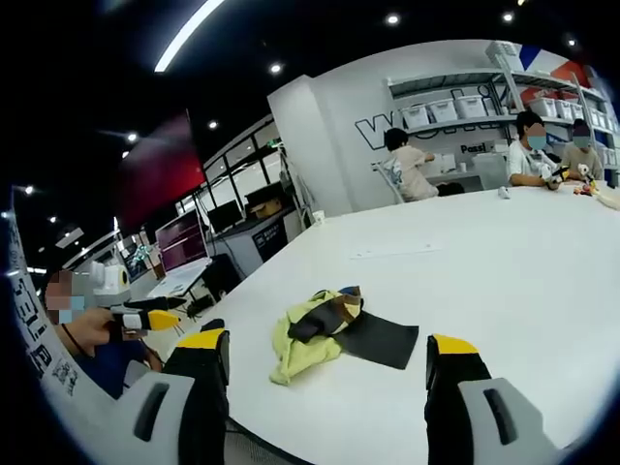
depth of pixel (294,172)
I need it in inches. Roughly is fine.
107 in.
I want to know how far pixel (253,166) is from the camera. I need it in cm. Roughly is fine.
398 cm.
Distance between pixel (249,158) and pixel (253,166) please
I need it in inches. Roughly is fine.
8 in.
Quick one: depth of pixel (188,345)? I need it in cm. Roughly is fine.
8 cm.
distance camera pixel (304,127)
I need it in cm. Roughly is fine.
256 cm.
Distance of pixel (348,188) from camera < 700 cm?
Yes.
